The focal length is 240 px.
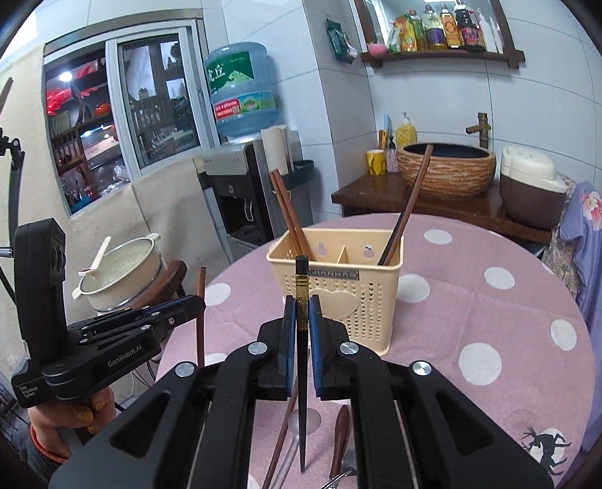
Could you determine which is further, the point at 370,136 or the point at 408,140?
the point at 370,136

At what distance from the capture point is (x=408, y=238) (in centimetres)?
50.8

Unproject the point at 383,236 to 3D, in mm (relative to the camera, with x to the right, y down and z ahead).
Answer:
(95, -9, 261)

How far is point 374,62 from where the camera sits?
81.6 cm

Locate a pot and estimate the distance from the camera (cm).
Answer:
(120,267), 56.9 cm

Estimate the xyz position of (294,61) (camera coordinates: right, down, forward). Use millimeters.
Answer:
(-24, -702, 708)

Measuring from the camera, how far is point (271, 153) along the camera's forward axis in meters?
0.743

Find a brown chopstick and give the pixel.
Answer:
[279, 448]

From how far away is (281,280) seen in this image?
0.265m

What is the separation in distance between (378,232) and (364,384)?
0.222 meters

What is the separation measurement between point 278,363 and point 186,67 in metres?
1.210

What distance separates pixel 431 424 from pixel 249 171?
812 millimetres

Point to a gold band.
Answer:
[301, 287]

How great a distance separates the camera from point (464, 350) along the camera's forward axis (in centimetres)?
24.2

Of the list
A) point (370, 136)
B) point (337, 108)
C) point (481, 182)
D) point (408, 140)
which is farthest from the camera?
point (370, 136)

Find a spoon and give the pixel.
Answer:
(312, 420)

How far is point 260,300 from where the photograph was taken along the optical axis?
426mm

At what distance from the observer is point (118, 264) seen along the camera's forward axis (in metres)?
0.578

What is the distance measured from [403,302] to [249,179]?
638 millimetres

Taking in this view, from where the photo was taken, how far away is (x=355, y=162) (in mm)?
953

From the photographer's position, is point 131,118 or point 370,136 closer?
point 131,118
